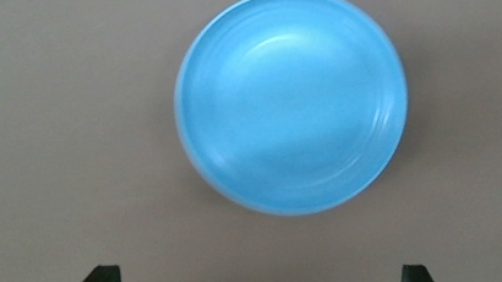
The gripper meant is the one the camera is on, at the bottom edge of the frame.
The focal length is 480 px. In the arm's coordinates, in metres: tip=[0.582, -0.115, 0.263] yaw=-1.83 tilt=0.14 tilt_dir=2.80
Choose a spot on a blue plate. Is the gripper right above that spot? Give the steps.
Blue plate: pixel (292, 102)
Spot straight below the gripper: (284, 98)
Gap right in the picture ~ 0.006 m
Gap up in the picture ~ -0.004 m
Picture right, in the arm's axes = (cos(yaw), sin(yaw)) = (cos(-1.83), sin(-1.83)) = (-0.256, -0.967)
Picture up, in the arm's axes = (-sin(yaw), cos(yaw)) = (0.967, -0.256)
Move = gap right * picture right + gap up * picture up = 0.006 * (-0.256, -0.967) + (-0.004) * (0.967, -0.256) = (-0.005, -0.005) m
New position = tip + move = (0.582, -0.115) + (-0.005, -0.005) = (0.577, -0.120) m
Length of the move = sqrt((-0.005)**2 + (-0.005)**2) = 0.007 m
Lined up (within 0.02 m)? 0.007 < 0.02, so yes
